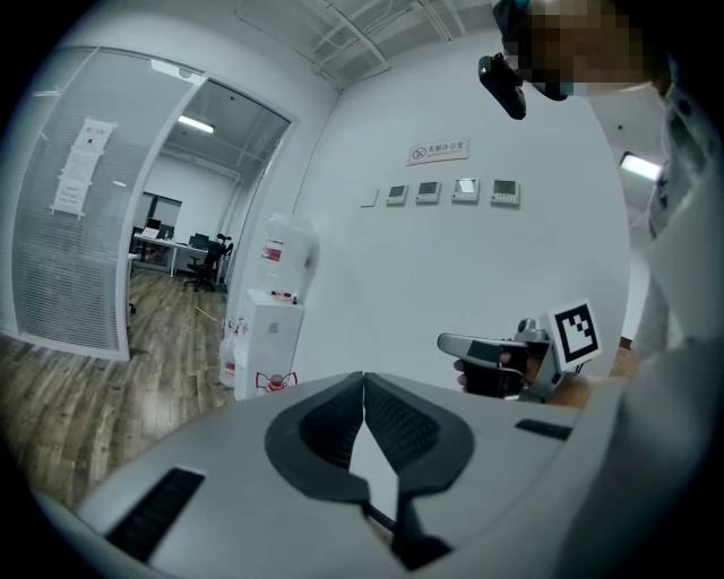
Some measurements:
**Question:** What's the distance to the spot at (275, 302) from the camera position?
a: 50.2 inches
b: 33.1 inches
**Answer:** b: 33.1 inches

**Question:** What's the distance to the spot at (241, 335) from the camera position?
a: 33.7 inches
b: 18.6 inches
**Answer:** a: 33.7 inches

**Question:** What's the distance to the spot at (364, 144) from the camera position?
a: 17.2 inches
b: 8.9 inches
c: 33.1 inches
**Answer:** c: 33.1 inches

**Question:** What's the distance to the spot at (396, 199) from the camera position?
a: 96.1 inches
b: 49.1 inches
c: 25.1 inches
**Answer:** c: 25.1 inches

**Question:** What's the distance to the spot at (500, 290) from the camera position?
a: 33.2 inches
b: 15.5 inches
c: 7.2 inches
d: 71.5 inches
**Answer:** b: 15.5 inches

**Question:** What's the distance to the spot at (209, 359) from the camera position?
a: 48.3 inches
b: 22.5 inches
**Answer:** a: 48.3 inches

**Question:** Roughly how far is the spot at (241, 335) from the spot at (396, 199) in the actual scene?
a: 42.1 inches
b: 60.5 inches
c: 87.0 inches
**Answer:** a: 42.1 inches

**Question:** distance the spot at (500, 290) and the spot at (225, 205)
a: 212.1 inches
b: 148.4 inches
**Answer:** a: 212.1 inches

